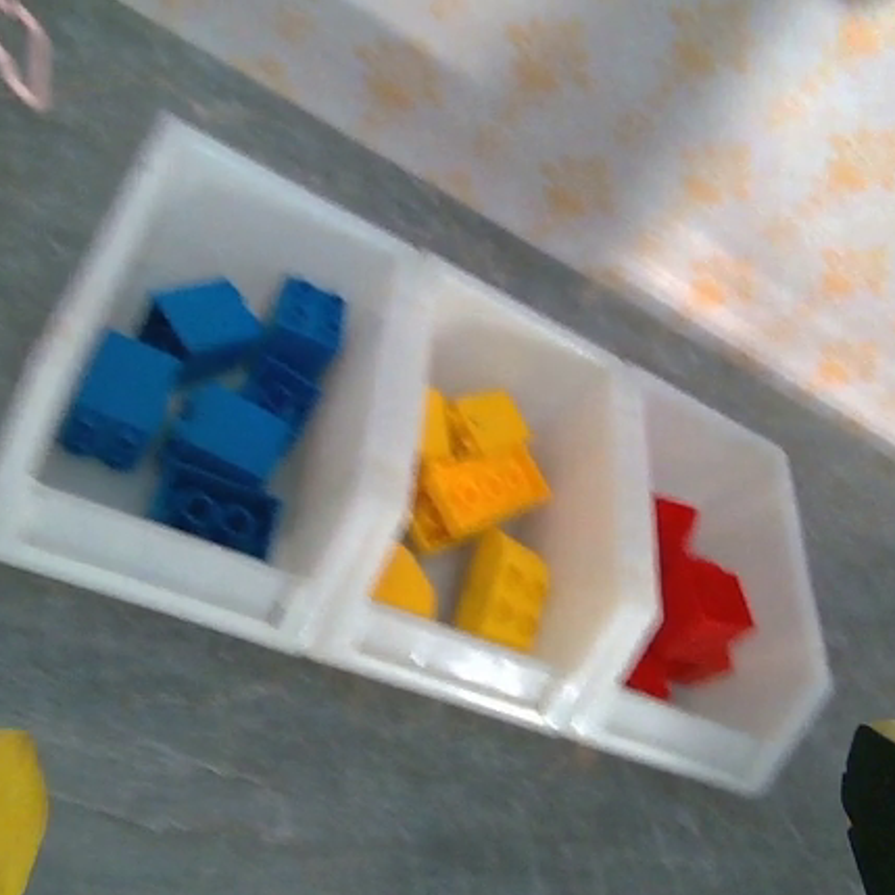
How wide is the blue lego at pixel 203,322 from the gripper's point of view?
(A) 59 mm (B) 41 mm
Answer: B
